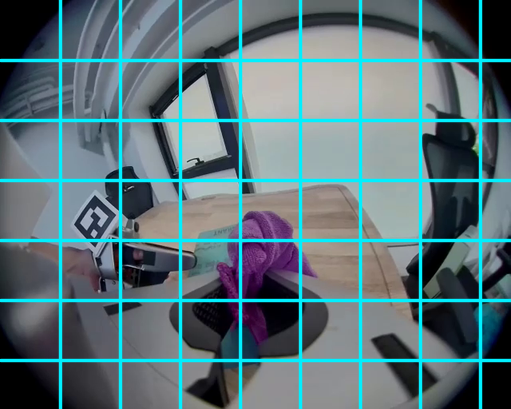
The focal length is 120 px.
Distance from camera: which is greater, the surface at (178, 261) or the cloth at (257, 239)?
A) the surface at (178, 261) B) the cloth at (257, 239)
A

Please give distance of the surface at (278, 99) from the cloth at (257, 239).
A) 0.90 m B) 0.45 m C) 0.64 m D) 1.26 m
A

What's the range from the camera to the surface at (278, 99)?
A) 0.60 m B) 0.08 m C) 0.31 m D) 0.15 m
A

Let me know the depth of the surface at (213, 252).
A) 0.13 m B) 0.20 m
B

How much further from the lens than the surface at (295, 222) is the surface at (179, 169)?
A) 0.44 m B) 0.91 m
B

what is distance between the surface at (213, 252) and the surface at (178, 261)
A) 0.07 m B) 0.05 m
A

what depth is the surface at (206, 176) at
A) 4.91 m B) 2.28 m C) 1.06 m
C

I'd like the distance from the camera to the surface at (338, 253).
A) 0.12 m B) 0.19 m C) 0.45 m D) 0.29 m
B

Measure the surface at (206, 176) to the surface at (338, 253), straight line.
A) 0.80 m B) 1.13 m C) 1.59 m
B

